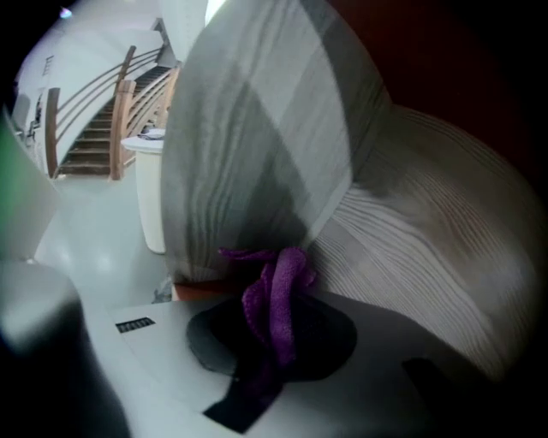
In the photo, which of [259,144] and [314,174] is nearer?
[259,144]

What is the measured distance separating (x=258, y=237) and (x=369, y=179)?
102 mm

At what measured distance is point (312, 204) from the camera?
97mm

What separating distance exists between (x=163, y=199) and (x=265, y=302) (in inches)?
3.59

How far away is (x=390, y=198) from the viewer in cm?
7.8

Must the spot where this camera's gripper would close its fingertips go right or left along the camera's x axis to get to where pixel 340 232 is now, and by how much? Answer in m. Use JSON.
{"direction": "right", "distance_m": 0.068}

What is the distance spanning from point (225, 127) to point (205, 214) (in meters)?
0.042

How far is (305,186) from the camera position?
0.267ft

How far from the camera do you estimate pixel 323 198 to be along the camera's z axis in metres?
0.098

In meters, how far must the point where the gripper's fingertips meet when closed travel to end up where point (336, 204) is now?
0.093

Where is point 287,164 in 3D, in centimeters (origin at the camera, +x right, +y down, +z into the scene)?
(0.7, -2.9, 6.6)

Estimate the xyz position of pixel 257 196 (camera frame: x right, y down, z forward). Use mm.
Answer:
(-9, -13, 70)

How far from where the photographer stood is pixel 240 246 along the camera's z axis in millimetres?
89

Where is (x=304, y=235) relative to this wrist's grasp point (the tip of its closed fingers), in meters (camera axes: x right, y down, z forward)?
(0.035, -0.037, 0.012)

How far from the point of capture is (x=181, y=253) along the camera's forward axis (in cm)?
7.0

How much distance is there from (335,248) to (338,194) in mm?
50

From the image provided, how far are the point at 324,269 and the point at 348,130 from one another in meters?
0.121

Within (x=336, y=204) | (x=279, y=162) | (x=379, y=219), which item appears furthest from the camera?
(x=336, y=204)

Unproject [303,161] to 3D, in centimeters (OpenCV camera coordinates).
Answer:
(1.7, -3.3, 6.9)

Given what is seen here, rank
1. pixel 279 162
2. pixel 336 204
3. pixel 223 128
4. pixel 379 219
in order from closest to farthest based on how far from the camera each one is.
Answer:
pixel 223 128 → pixel 279 162 → pixel 379 219 → pixel 336 204

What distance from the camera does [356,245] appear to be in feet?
0.324

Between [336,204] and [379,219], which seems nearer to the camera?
[379,219]

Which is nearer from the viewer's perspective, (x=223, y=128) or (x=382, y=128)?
(x=223, y=128)

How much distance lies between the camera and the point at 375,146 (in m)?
0.083

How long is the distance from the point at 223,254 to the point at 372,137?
146 millimetres

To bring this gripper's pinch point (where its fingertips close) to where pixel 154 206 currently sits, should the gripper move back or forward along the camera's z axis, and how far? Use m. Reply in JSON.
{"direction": "forward", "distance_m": 0.473}

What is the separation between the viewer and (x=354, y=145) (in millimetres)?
77
